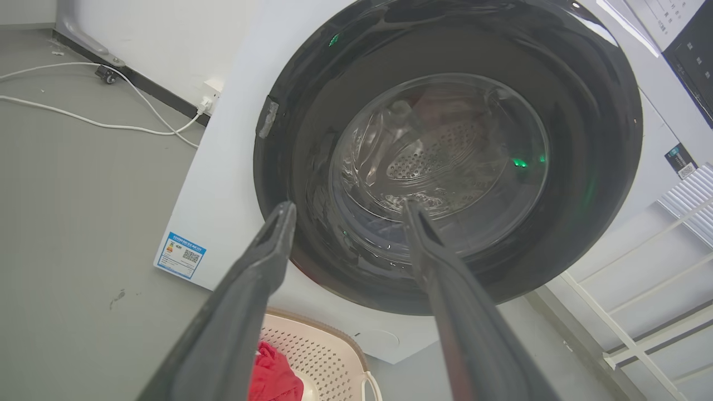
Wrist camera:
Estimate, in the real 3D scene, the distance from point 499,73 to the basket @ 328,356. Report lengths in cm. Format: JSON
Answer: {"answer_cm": 57.5}
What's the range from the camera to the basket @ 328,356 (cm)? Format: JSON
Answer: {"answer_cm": 55.1}
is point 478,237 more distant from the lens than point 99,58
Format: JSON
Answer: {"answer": false}
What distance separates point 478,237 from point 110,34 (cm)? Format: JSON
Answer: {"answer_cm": 124.4}
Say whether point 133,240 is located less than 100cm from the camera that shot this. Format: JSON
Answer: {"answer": true}
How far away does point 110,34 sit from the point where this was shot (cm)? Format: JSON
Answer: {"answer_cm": 85.4}
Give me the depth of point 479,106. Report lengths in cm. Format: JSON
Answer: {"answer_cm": 36.0}
